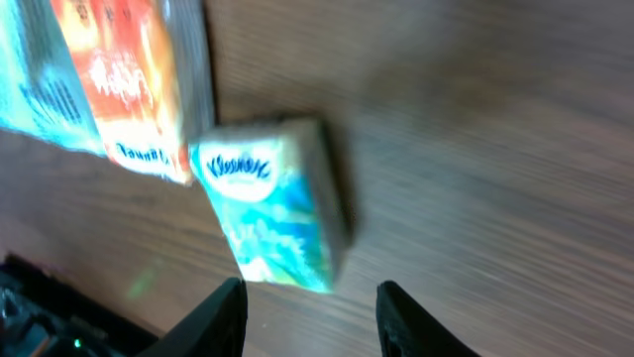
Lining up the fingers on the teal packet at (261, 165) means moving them 0.02m to the left and 0.03m up.
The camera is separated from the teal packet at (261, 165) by 0.11m.
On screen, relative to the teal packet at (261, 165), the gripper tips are lower.
